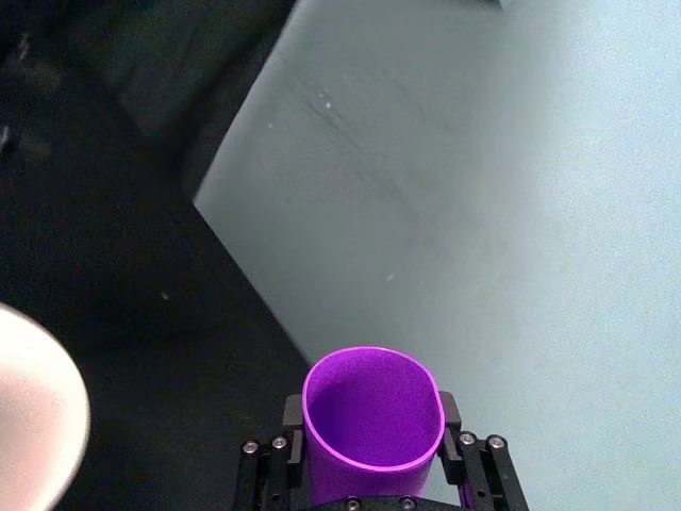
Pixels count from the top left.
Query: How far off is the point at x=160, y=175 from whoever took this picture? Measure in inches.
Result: 22 inches.
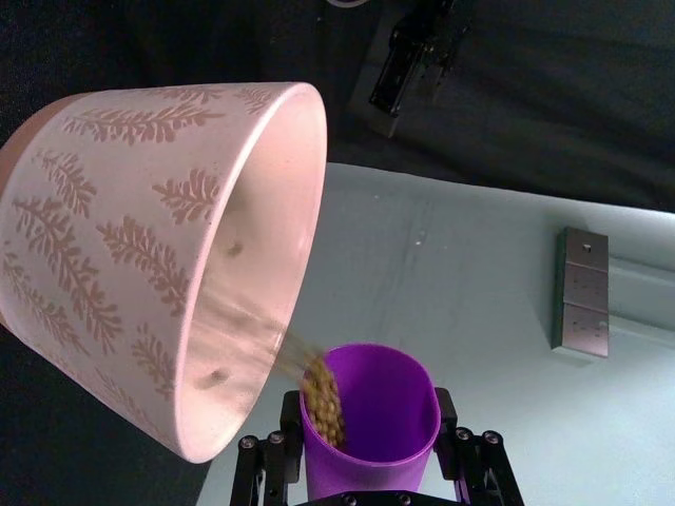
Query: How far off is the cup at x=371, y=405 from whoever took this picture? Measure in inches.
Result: 7 inches.
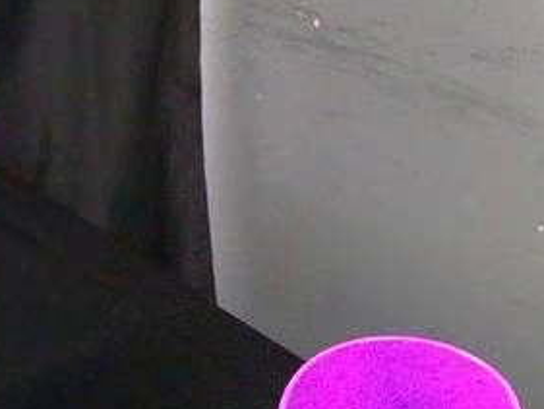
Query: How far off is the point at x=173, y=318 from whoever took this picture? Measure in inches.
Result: 25 inches.
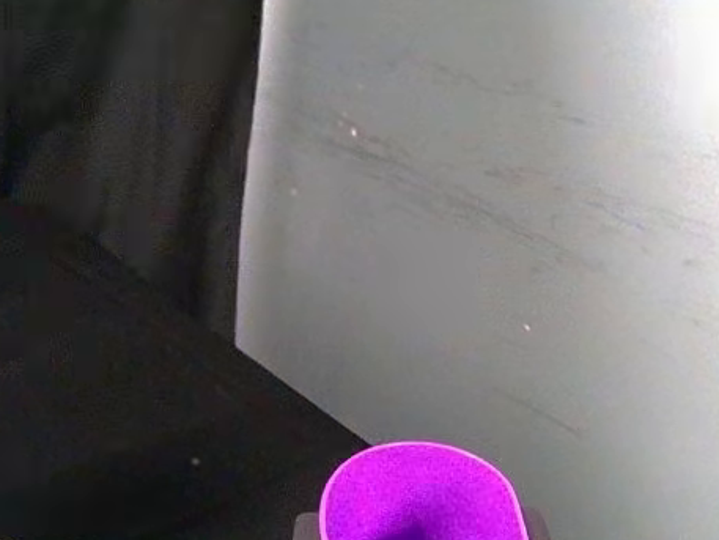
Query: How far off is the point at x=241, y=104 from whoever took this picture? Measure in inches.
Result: 34 inches.
